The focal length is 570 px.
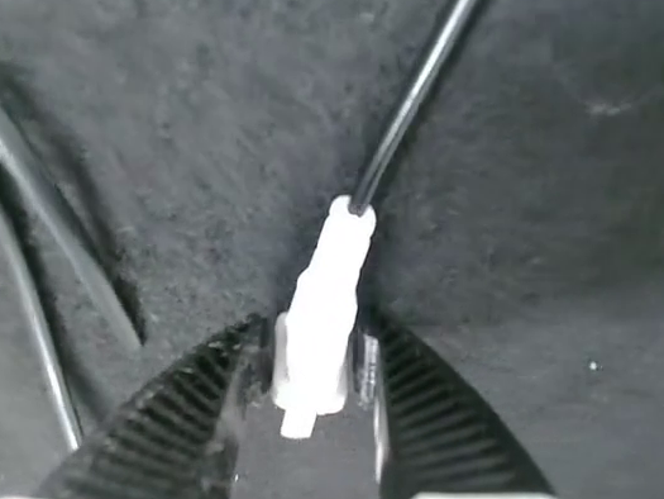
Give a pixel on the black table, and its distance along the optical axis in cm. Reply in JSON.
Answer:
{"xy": [596, 214], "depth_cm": 10.1}

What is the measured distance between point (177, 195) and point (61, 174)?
21mm

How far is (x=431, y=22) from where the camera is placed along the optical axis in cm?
8.2

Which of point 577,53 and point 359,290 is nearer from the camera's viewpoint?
point 577,53

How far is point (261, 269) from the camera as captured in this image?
0.374 feet

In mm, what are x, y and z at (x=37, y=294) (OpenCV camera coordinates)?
(-64, 10, 123)

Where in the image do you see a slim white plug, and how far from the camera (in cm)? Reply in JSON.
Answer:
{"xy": [329, 271], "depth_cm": 10.4}

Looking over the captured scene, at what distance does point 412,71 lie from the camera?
0.086m

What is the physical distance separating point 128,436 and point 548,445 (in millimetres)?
106

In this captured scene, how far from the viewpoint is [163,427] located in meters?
0.093

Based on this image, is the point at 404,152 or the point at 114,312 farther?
the point at 114,312

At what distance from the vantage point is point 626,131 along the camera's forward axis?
0.090 m

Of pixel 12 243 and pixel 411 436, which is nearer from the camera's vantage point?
pixel 411 436

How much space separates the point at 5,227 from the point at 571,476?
151mm

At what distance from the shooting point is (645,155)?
93 mm

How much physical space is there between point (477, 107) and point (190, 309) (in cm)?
7.2

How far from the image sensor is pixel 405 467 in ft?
0.287

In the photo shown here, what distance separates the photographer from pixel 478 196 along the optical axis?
10.0 centimetres

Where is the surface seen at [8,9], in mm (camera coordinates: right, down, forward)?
(-48, -35, 83)
